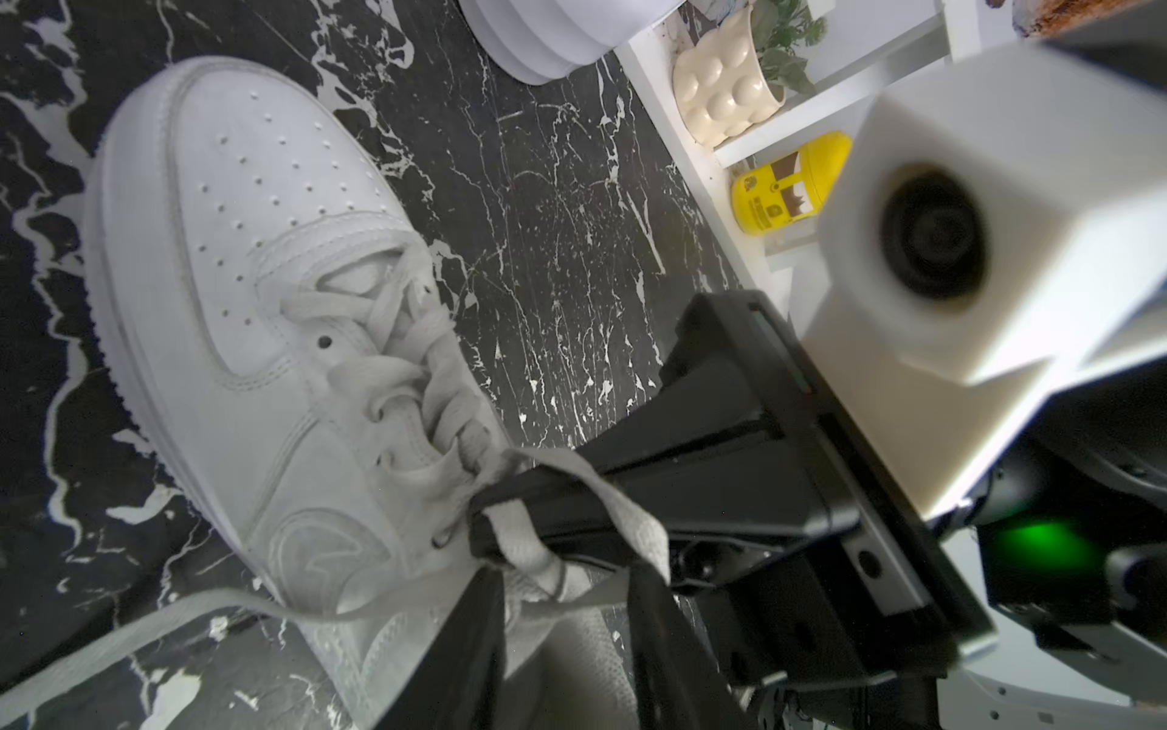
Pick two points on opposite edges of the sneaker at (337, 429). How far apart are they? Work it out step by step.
True size ≈ 12.6 cm
Opposite edges: (119, 392), (510, 459)
Size in the image = √((510 − 119)² + (459 − 392)²) = 397 px
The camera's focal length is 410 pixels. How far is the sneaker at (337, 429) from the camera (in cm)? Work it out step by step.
Distance = focal length × true size / size in the image = 410 × 12.6 / 397 = 13.0 cm
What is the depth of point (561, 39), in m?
0.245
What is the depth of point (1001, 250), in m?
0.049
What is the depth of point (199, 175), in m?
0.121
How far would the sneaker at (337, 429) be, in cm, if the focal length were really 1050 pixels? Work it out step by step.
Distance = focal length × true size / size in the image = 1050 × 12.6 / 397 = 33.3 cm
